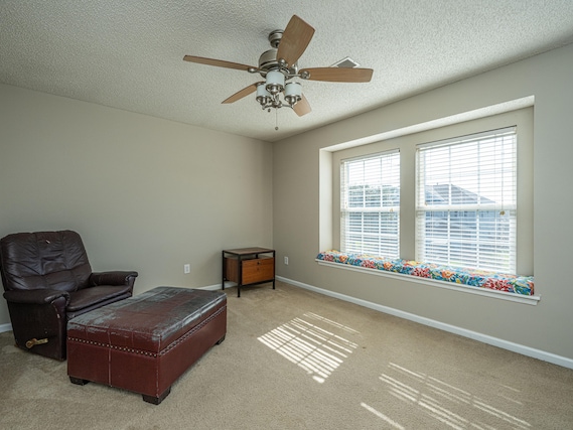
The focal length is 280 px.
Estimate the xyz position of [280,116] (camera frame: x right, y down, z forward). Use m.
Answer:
(-0.09, -1.30, 3.70)

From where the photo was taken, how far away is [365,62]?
2459 millimetres

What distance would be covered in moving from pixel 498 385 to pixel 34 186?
4.48 metres

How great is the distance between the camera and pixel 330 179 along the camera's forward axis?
4.43 m

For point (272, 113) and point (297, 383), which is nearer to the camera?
point (297, 383)

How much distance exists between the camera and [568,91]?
2.27 meters

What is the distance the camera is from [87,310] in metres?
2.22

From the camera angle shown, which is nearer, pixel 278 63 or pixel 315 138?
pixel 278 63

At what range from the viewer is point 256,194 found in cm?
486

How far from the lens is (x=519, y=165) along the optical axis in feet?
8.96

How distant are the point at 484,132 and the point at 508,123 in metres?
0.19

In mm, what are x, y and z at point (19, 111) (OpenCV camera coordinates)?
(-2755, -1070, 2752)

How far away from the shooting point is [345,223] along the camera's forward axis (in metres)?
4.33

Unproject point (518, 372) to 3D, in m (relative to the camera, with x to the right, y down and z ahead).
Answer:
(1.75, 1.19, 2.21)

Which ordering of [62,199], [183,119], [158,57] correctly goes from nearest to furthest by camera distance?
[158,57], [62,199], [183,119]

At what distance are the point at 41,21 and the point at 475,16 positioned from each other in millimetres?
2941

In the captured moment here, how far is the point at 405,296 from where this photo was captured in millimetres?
3274

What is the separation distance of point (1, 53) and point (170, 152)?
6.06 feet

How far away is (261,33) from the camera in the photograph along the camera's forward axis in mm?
2022

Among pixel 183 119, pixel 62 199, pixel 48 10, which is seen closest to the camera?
pixel 48 10

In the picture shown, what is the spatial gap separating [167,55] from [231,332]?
2588 millimetres

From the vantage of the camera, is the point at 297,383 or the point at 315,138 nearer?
the point at 297,383

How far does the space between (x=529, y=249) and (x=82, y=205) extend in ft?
15.2
